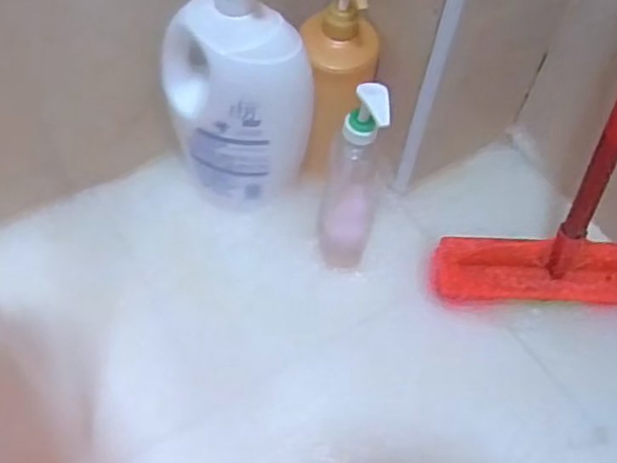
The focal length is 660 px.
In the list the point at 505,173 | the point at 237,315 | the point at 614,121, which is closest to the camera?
the point at 614,121

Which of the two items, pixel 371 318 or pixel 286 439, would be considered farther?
pixel 371 318

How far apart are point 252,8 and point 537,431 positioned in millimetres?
462

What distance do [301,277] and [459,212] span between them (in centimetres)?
20.0

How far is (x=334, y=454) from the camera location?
0.582 m

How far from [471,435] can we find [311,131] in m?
0.335

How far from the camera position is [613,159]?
557 mm

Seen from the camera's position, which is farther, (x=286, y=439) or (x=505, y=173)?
(x=505, y=173)

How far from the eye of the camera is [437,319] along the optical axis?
0.653 metres

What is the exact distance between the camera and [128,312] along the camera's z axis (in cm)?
64.4

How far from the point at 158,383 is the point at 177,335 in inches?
1.94

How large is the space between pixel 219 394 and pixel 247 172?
22.5 cm

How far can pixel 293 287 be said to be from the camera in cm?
67.7

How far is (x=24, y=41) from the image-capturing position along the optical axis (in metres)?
0.562

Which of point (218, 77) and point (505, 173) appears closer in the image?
point (218, 77)

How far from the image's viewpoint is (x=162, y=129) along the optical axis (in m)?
0.670

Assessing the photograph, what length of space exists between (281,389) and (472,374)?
0.184 metres

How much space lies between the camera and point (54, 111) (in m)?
0.611

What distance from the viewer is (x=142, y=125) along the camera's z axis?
0.660 meters

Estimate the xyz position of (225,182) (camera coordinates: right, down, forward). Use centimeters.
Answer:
(-8.9, -5.3, 70.4)

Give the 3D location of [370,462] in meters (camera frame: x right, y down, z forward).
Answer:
(0.055, 0.204, 0.578)

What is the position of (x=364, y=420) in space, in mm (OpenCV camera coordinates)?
(51, 172, 597)

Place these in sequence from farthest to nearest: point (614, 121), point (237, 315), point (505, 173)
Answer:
point (505, 173), point (237, 315), point (614, 121)
